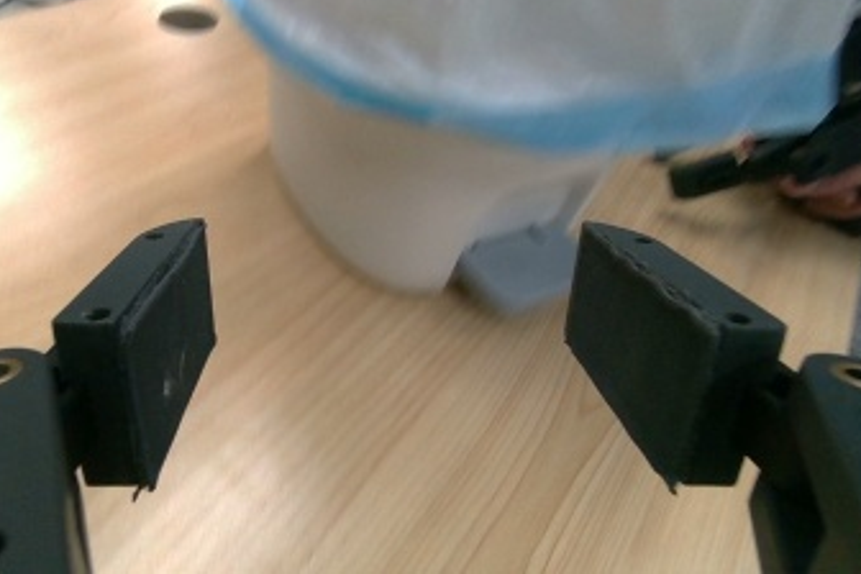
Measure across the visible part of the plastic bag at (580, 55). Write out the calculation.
Real span ≈ 18.5 cm
Edges: (272, 55), (834, 55)
Span in the image = 834 - 272 = 562 px
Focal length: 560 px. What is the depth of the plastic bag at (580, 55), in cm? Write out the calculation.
Distance = focal length · real span / span in the image = 560 · 18.5 / 562 = 18.4 cm
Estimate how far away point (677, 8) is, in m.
0.160
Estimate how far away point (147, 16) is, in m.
0.462
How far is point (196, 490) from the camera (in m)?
0.210
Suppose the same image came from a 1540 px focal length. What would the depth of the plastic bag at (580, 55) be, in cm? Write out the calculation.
Distance = focal length · real span / span in the image = 1540 · 18.5 / 562 = 50.7 cm
